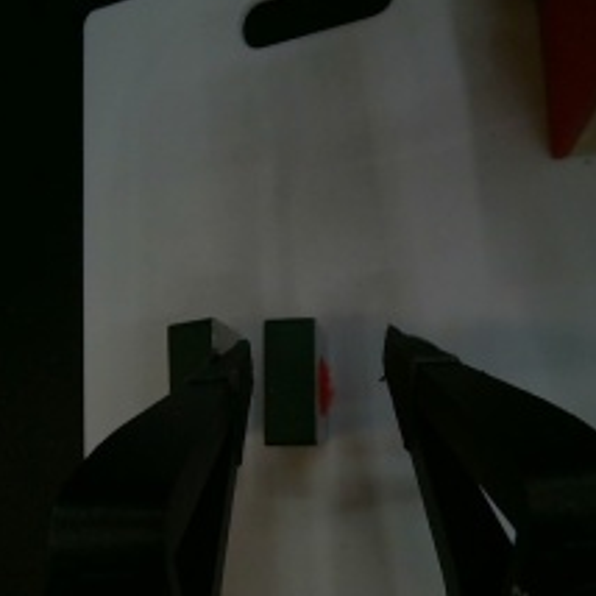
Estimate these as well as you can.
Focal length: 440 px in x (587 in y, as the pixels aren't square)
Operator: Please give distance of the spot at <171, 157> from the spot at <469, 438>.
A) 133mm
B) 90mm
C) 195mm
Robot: C
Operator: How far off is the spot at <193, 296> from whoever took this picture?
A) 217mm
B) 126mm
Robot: A
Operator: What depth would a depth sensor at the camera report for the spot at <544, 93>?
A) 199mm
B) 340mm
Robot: A
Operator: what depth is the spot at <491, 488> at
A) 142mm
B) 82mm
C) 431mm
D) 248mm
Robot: B
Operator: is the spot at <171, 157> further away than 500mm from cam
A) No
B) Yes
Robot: A
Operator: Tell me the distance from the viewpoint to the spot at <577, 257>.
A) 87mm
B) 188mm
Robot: B
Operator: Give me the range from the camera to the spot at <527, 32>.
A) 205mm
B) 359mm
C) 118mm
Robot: A
